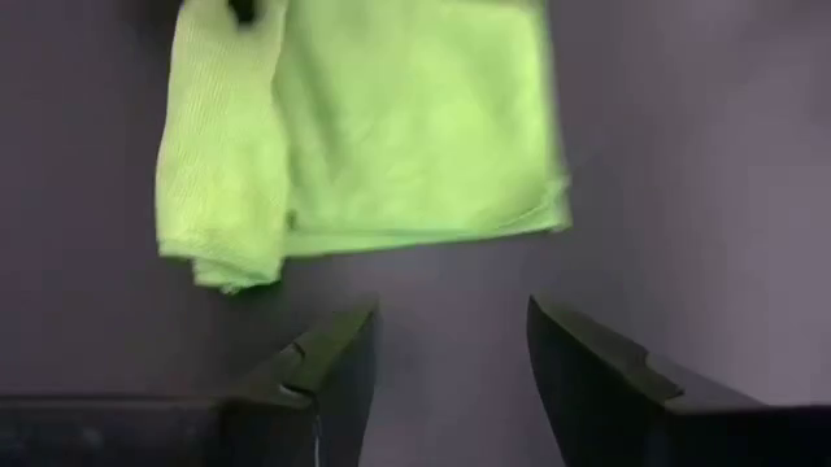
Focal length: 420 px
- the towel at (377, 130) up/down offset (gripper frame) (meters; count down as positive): -0.030
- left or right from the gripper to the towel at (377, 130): left
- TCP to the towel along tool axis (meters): 0.127
